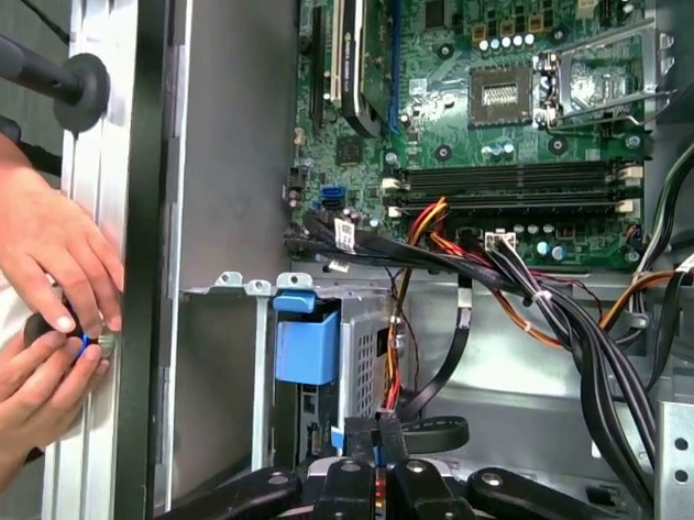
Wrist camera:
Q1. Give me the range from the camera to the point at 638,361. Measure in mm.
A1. 223

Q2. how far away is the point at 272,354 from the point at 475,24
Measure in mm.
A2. 268

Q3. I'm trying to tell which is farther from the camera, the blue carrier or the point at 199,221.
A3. point at 199,221

